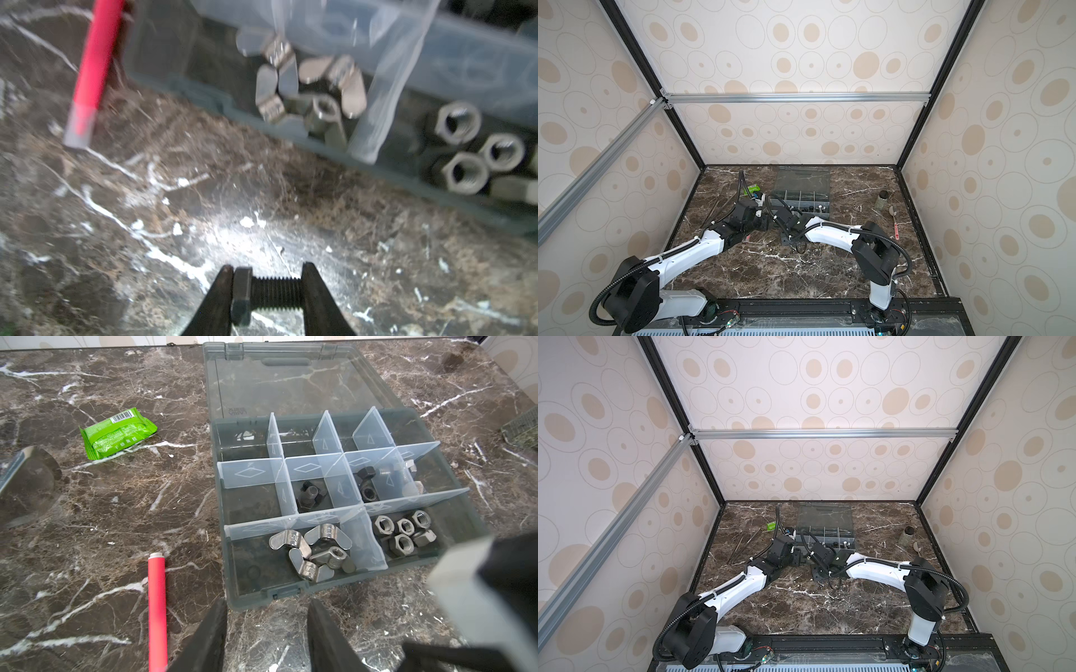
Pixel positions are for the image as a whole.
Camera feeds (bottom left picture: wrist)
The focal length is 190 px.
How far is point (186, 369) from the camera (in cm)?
32.3
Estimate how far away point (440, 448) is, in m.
0.327
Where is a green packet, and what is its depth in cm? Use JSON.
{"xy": [116, 433], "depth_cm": 24.0}
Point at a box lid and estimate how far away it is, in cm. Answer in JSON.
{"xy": [290, 379], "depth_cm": 34.4}
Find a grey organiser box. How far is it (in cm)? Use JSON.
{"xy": [286, 593], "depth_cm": 17.1}
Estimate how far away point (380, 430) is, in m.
0.250
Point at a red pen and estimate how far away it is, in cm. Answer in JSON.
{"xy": [157, 612], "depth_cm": 18.3}
